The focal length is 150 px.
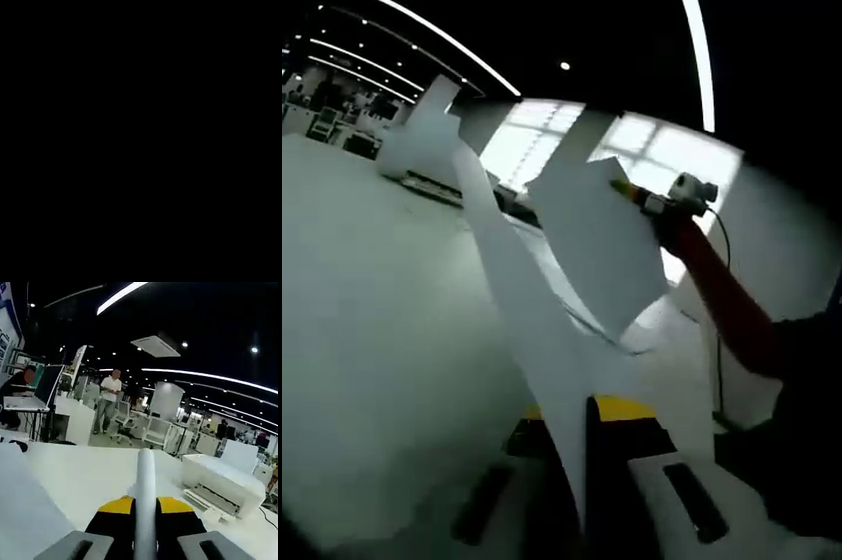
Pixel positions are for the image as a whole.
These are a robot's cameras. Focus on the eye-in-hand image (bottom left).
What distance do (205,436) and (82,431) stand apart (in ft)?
14.309

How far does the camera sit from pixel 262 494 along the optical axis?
1.158 ft

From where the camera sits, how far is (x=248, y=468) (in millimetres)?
616

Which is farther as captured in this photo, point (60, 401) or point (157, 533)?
point (60, 401)

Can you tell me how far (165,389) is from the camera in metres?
5.456

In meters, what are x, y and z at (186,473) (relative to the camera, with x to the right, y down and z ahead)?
(0.222, 0.244, 0.632)

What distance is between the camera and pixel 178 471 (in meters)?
0.806

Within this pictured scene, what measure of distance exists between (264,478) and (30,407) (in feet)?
10.923

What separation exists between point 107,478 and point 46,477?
0.232 m

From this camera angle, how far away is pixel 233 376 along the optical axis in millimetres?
3342

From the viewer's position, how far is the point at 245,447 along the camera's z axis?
0.684 m

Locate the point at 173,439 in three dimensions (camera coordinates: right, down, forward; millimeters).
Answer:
(805, 441, 3382)

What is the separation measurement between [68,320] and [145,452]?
2.822ft

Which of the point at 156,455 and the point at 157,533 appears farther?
the point at 156,455

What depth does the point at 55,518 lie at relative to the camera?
0.248 meters

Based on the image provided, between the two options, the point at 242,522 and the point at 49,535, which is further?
the point at 242,522

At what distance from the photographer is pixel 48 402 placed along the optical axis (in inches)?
26.03
